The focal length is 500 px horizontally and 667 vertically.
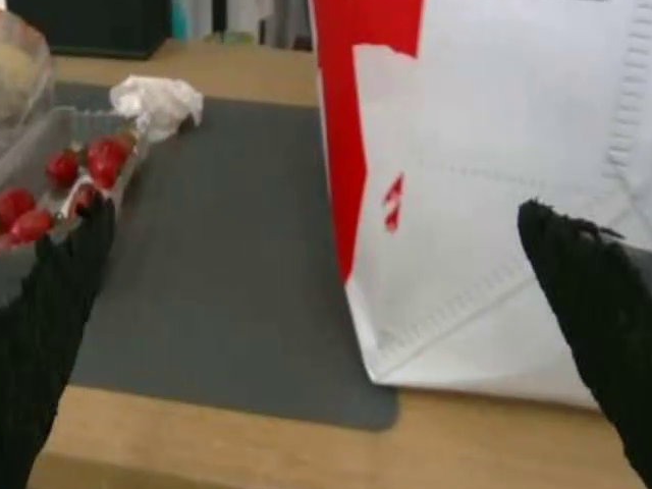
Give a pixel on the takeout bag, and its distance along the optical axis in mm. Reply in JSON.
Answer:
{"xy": [543, 104], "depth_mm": 224}

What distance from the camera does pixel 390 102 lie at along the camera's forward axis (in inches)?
9.38

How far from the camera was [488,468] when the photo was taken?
0.826 ft

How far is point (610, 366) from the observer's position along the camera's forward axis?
0.332 ft

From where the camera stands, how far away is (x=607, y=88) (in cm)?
21.9

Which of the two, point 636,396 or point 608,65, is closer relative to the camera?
point 636,396

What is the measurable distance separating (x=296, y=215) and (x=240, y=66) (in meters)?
0.35

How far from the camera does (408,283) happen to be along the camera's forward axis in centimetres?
25.5

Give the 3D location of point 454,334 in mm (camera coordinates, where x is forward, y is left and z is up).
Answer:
(257, -64, -34)

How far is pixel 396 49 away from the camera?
0.23 meters

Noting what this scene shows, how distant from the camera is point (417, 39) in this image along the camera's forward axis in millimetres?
226

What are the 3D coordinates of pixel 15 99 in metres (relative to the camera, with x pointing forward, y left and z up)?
(0.455, 0.308, 0.108)

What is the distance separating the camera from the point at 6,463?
79 mm

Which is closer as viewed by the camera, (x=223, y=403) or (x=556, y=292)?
(x=556, y=292)

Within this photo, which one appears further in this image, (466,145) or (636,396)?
(466,145)

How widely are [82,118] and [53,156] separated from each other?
43mm

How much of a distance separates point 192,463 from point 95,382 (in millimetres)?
68

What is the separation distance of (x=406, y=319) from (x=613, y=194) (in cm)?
10.3
